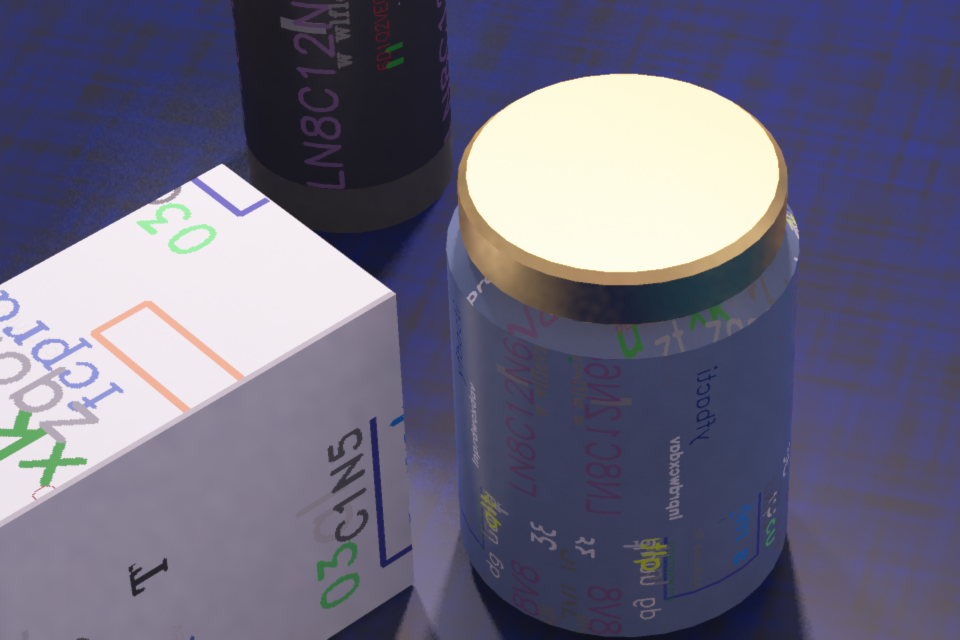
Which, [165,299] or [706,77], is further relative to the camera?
[706,77]

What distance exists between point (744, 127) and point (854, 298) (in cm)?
13.6

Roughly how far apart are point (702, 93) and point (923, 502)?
0.125 metres

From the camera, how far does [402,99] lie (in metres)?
0.839

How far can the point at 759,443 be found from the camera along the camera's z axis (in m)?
0.722

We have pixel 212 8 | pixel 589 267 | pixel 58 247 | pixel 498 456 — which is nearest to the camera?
pixel 589 267

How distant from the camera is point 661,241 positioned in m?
0.684

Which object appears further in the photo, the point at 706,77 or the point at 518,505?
the point at 706,77

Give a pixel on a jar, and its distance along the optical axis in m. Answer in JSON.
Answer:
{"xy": [623, 353], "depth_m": 0.686}

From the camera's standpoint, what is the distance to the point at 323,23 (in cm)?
81.7

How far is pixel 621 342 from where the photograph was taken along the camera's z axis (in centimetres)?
68.7

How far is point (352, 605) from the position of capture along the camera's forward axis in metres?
0.753

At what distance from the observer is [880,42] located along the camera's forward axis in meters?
0.917

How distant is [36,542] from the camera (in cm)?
66.6

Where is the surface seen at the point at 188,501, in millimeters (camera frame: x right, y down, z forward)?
(-62, 39, 693)

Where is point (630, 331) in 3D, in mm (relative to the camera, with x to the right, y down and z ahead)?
(32, 2, 687)

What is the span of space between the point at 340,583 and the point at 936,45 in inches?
10.67

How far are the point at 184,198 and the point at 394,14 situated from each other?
112 mm
